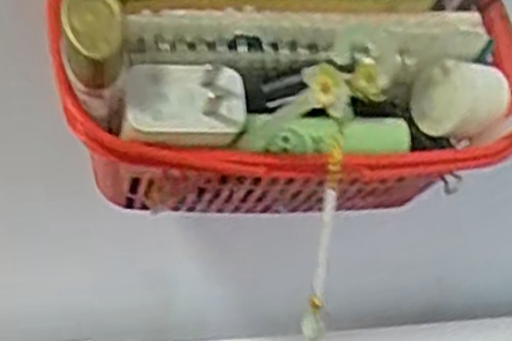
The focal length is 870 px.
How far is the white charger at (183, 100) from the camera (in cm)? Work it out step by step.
Endpoints: (123, 105), (246, 108)
Actual span ≈ 5.1 cm
Span in the image = sqrt((246 - 123)^2 + (108 - 105)^2) = 123 px
Distance = focal length * actual span / span in the image = 870 * 5.1 / 123 = 36.1 cm
